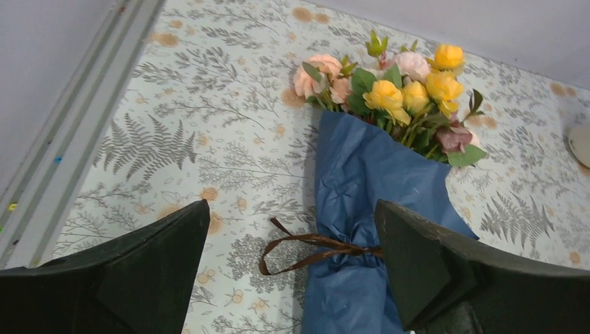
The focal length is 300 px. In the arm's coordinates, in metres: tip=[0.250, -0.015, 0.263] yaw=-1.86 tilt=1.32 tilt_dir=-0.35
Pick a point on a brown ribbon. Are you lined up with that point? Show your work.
Brown ribbon: at (314, 239)
Going straight down, the gripper lands at: (246, 268)
Error right in the image ~ 0.076 m
Error up in the image ~ 0.031 m
Image right, in the arm's axes = (cos(yaw), sin(yaw)) = (cos(-1.86), sin(-1.86)) = (-0.285, -0.958)
Image up, in the arm's axes = (-sin(yaw), cos(yaw)) = (0.958, -0.285)
Move = error right * image right + error up * image up = 0.076 * (-0.285, -0.958) + 0.031 * (0.958, -0.285) = (0.008, -0.082) m
Goal = tip + move = (0.250, -0.015) + (0.008, -0.082) = (0.258, -0.097) m
Length of the move = sqrt(0.008**2 + (-0.082)**2) = 0.082 m
Lined up (within 0.02 m)? 0.082 >= 0.02, so no
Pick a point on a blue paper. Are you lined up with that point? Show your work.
Blue paper: at (369, 170)
Going straight down, the gripper lands at: (246, 268)
Error right in the image ~ 0.136 m
Error up in the image ~ 0.110 m
Image right, in the arm's axes = (cos(yaw), sin(yaw)) = (cos(-1.86), sin(-1.86)) = (-0.285, -0.958)
Image up, in the arm's axes = (-sin(yaw), cos(yaw)) = (0.958, -0.285)
Move = error right * image right + error up * image up = 0.136 * (-0.285, -0.958) + 0.110 * (0.958, -0.285) = (0.067, -0.162) m
Goal = tip + move = (0.250, -0.015) + (0.067, -0.162) = (0.317, -0.177) m
Length of the move = sqrt(0.067**2 + (-0.162)**2) = 0.175 m
Lined up (within 0.02 m)? 0.175 >= 0.02, so no
